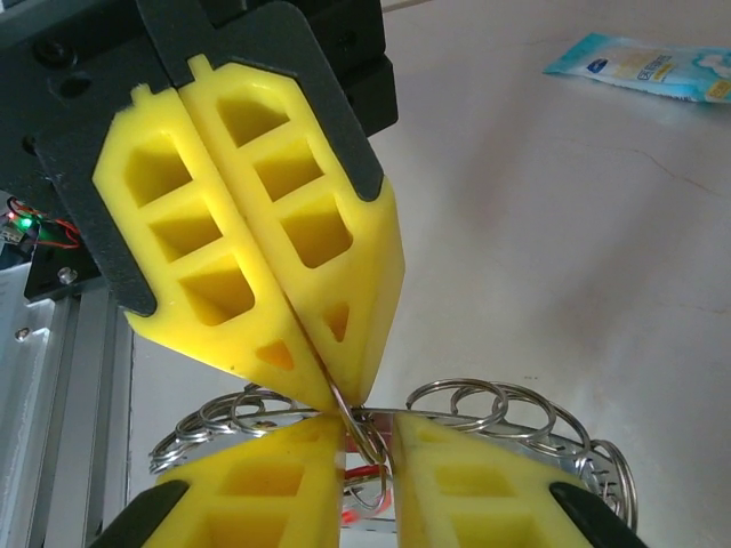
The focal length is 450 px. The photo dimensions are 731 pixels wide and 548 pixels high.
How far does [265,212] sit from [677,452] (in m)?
0.24

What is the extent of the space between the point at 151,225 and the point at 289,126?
2.9cm

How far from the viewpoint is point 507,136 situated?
1.297ft

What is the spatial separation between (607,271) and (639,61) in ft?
0.84

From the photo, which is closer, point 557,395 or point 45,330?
point 557,395

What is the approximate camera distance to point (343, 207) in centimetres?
7.8

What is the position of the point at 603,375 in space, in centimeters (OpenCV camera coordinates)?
(13.2, 5.6, 24.5)

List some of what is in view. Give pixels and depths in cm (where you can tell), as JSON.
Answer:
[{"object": "silvery keyring", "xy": [491, 402]}, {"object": "blue-and-white packet", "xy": [640, 70], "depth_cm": 40.7}]

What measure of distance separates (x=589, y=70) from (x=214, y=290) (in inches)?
18.67

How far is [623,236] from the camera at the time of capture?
0.30 metres

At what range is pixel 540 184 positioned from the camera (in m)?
0.35

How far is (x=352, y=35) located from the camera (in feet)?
0.39

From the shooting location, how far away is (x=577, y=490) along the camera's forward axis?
62 mm

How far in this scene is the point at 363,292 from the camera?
0.08 metres

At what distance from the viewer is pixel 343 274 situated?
78mm

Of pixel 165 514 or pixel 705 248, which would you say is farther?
pixel 705 248

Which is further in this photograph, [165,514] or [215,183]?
[215,183]

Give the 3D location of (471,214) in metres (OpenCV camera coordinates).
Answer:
(0.082, -0.045, 0.340)
